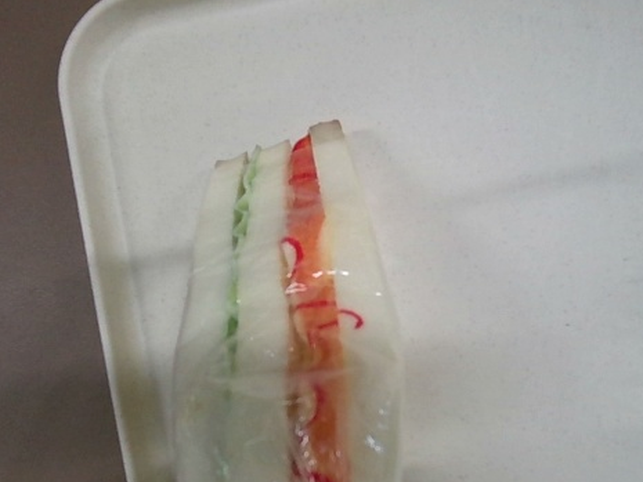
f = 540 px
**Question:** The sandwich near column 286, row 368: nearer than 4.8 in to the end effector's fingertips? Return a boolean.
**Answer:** true

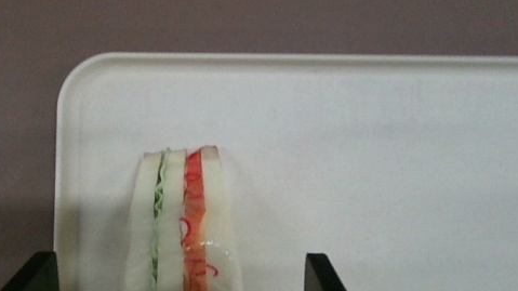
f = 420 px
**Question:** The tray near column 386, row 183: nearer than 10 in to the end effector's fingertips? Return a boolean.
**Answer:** true

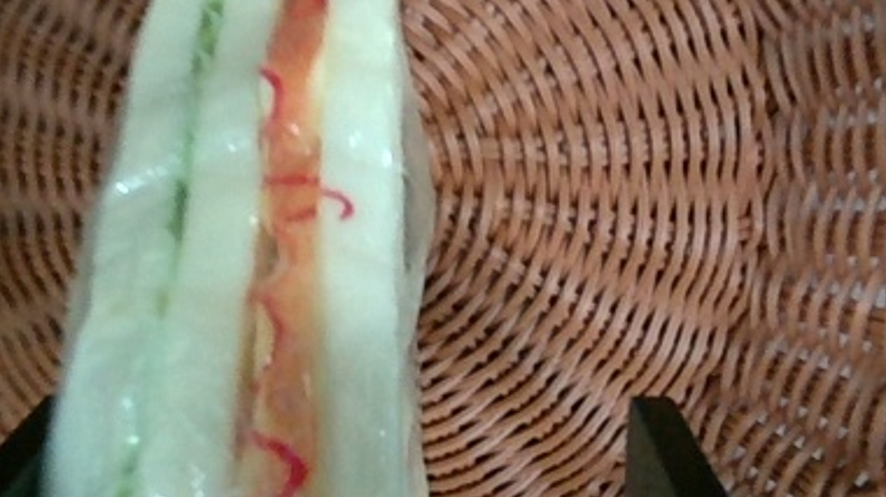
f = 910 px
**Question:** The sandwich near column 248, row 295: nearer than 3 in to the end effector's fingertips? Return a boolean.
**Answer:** true

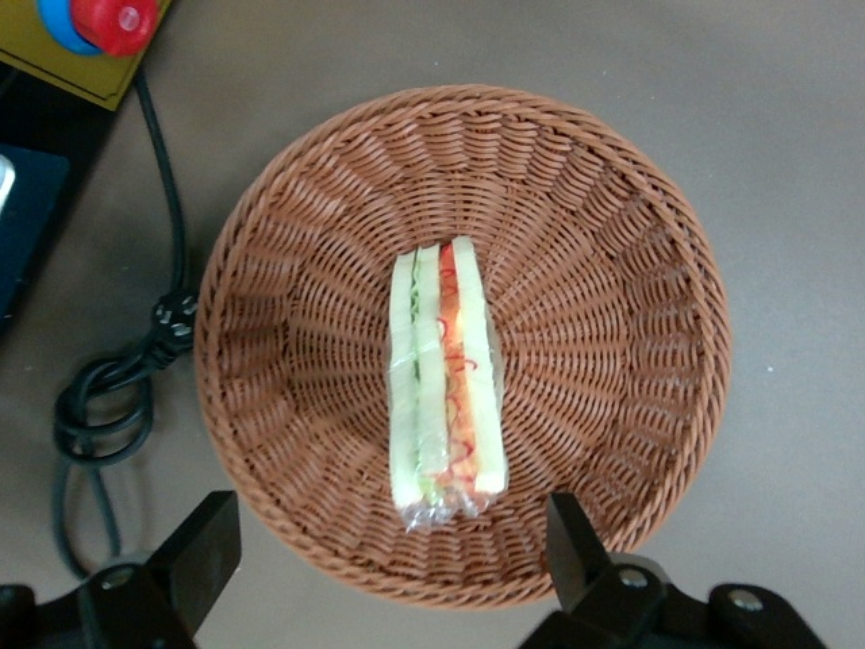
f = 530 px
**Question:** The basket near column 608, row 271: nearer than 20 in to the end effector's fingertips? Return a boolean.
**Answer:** true

